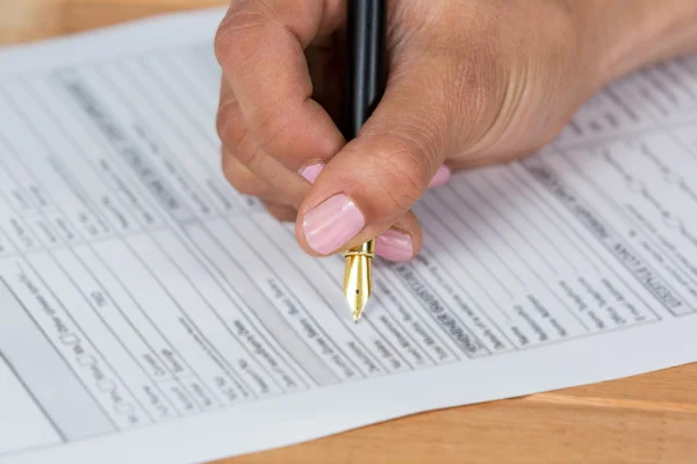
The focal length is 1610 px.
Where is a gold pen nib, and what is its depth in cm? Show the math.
Position in the image: (359, 277)
Edge pixels: (354, 321), (363, 244)
Size in pixels = √((363 − 354)² + (321 − 244)²) = 78 px
True size ≈ 1.8 cm
Distance = focal length × true size ÷ size in pixels = 1610 × 1.8 ÷ 78 = 37.2 cm
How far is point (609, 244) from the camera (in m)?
0.40
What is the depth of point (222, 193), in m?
0.42
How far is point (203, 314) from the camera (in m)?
0.38
